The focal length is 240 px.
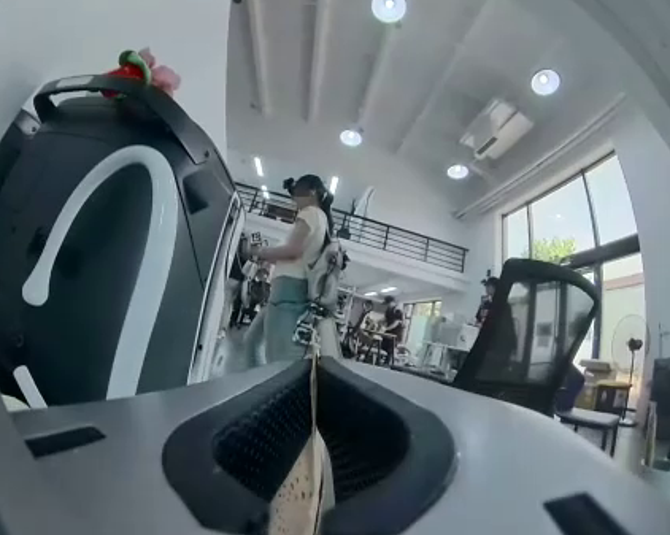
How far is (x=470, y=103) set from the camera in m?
4.204

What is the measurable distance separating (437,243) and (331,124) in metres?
4.572

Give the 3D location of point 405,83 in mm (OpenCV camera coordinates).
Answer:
(1655, -4043, 4369)

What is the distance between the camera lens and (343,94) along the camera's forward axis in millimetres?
5156

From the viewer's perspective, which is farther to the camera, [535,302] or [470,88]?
[470,88]

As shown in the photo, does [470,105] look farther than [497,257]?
No

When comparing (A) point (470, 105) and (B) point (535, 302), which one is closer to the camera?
(B) point (535, 302)

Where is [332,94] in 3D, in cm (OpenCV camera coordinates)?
(0.1, -441.5, 522.9)

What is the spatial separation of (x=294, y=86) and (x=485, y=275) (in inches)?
272.38

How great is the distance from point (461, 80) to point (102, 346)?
6.037 m

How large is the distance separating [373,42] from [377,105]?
158.6cm

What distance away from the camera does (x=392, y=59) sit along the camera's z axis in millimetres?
3911

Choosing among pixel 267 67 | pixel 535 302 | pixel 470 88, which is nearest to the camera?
pixel 535 302

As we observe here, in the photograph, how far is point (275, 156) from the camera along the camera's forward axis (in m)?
6.262

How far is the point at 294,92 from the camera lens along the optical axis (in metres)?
5.368

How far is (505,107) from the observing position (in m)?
3.542

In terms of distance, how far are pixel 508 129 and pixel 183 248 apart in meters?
6.023

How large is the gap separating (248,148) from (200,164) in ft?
23.085

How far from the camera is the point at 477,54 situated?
3.116 m

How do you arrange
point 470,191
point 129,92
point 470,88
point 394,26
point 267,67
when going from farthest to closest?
point 470,191 > point 267,67 > point 470,88 > point 394,26 > point 129,92

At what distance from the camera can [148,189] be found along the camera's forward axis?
11.87 inches

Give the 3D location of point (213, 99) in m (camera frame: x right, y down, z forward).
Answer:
(-1.405, -1.951, 2.188)

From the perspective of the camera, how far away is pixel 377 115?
540.1 cm
